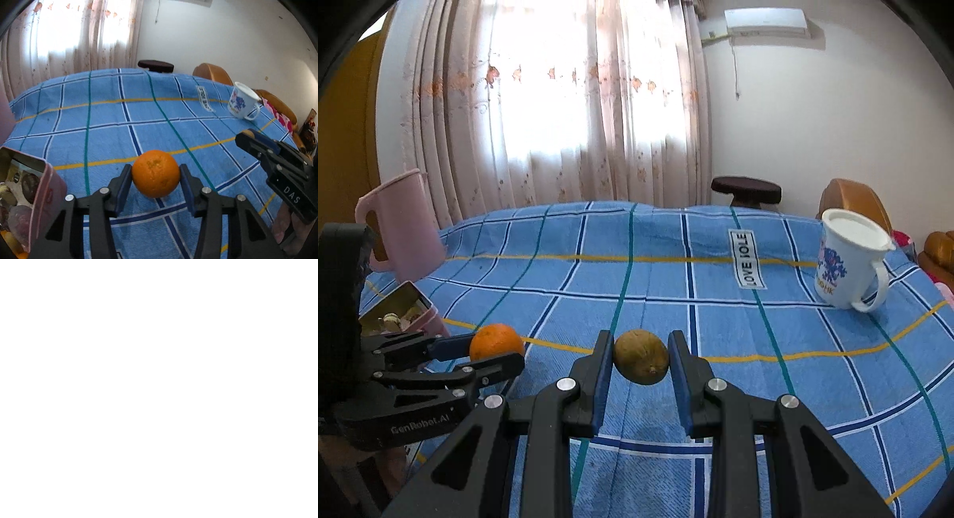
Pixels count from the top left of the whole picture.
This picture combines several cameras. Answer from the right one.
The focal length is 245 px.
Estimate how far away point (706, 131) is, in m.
1.950
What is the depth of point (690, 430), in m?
0.064
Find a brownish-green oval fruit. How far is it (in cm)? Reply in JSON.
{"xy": [641, 361], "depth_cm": 10.5}
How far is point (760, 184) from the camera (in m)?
1.738
